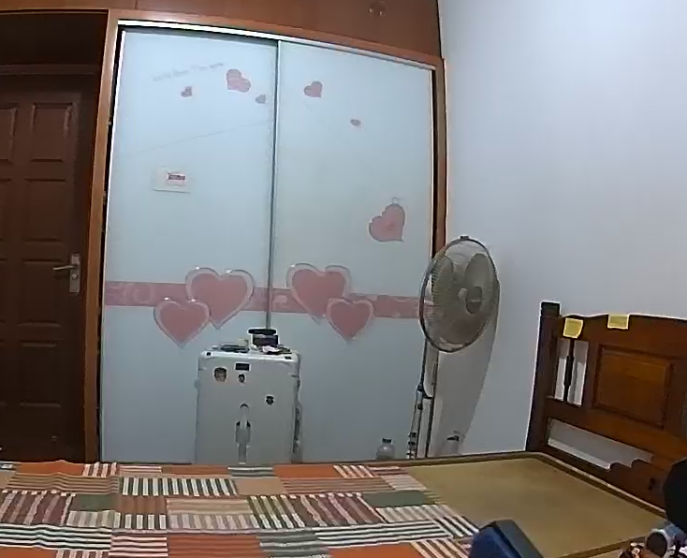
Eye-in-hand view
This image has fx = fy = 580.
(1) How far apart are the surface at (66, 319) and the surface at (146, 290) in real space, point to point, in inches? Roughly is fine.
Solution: about 28 inches
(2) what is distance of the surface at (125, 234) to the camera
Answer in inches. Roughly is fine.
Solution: about 88 inches
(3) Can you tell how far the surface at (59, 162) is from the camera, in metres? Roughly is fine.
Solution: about 2.68 metres
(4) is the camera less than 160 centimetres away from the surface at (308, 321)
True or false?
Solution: false
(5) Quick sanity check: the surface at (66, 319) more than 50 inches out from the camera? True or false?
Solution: true
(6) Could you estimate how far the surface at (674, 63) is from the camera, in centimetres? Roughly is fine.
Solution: about 142 centimetres
